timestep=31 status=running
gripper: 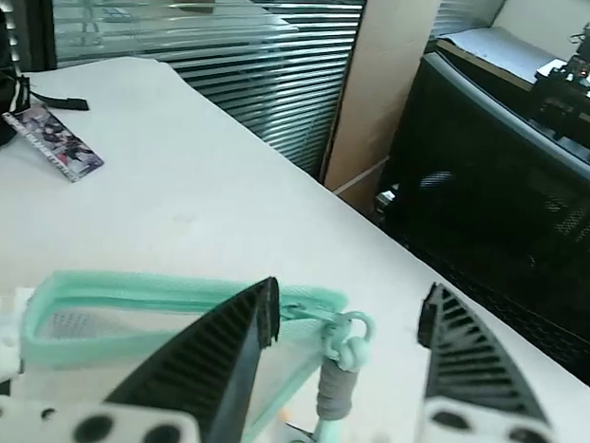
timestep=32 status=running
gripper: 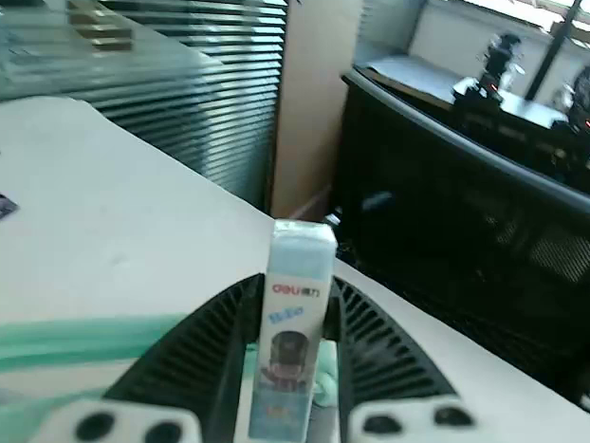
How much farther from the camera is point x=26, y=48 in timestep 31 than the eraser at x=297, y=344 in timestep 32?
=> 46.7 centimeters
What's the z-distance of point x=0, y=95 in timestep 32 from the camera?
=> 65.8 centimeters
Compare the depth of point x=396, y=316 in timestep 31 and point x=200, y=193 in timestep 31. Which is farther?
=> point x=200, y=193 in timestep 31
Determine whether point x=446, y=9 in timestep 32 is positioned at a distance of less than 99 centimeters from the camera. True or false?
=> false
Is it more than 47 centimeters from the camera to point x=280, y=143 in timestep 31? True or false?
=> true
